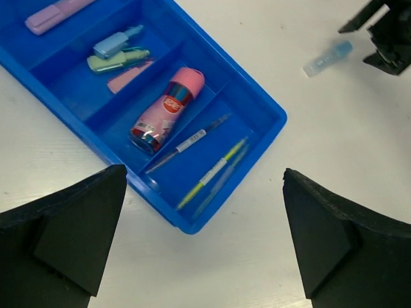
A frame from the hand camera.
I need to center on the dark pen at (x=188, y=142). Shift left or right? Left
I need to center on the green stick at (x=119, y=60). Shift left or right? Left
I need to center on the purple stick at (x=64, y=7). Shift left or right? Left
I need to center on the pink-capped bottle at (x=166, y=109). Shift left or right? Left
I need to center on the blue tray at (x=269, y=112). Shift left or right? Right
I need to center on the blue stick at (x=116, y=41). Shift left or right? Left
